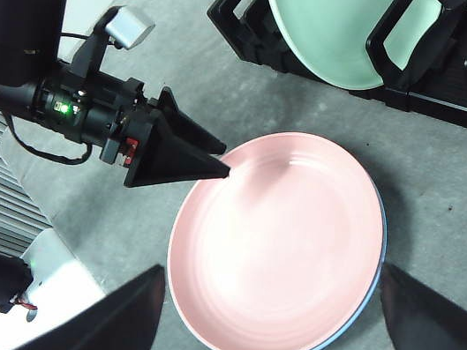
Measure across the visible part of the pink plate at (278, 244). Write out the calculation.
True size ≈ 19.8 cm
Opposite edges: (193, 333), (360, 166)
Size in pixels = sqrt((360 - 193)^2 + (333 - 166)^2) = 236 px
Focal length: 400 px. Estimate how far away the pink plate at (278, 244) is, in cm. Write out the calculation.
Depth = focal length * true size / size in pixels = 400 * 19.8 / 236 = 33.6 cm
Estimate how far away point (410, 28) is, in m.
0.370
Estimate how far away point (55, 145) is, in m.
0.647
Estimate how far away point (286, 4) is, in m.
0.305
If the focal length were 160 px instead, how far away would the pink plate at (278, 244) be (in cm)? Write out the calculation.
Depth = focal length * true size / size in pixels = 160 * 19.8 / 236 = 13.4 cm
